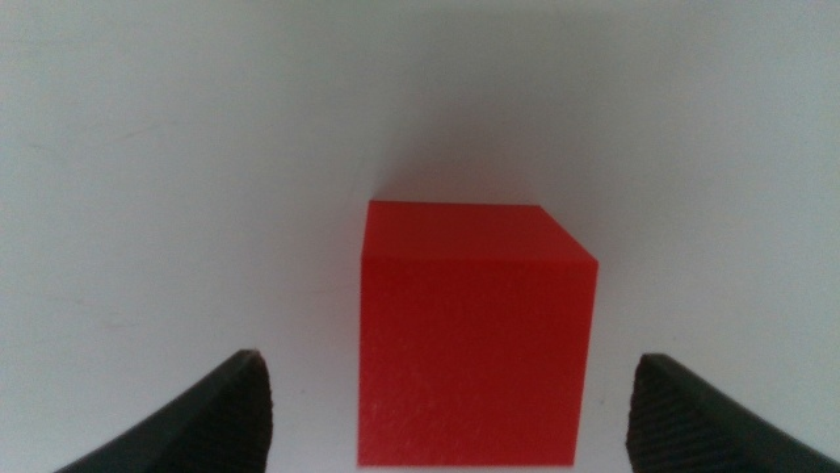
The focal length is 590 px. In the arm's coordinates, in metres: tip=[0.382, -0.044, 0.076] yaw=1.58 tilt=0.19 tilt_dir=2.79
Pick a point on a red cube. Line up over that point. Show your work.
Red cube: at (474, 334)
Spot straight below the gripper: (446, 395)
Error right in the image ≈ 0.005 m
Error up in the image ≈ 0.014 m
Image right, in the arm's axes = (cos(yaw), sin(yaw)) = (cos(1.58), sin(1.58)) = (-0.009, 1.000)
Image up, in the arm's axes = (-sin(yaw), cos(yaw)) = (-1.000, -0.009)
Move = error right × image right + error up × image up = 0.005 × (-0.009, 1.000) + 0.014 × (-1.000, -0.009) = (-0.014, 0.005) m
Target = tip + move = (0.382, -0.044) + (-0.014, 0.005) = (0.368, -0.039) m
Length of the move = √((-0.014)² + 0.005²) = 0.015 m
Already lined up (within 0.02 m)? 0.015 < 0.02, so yes
